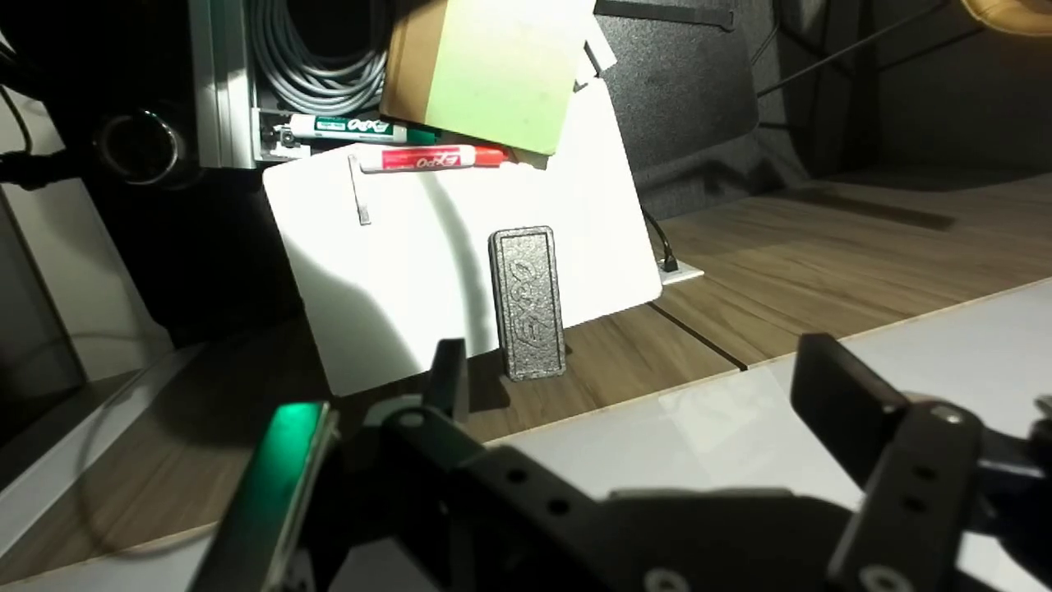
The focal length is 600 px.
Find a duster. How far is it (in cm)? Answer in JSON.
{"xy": [530, 305], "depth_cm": 50.8}
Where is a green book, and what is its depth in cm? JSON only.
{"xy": [502, 75], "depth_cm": 48.5}
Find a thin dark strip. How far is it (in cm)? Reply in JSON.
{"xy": [358, 191], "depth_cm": 49.9}
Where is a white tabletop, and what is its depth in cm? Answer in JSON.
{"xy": [395, 263], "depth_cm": 51.2}
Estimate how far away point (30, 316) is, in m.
1.344
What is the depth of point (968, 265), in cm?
87.2
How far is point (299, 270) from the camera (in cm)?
50.2
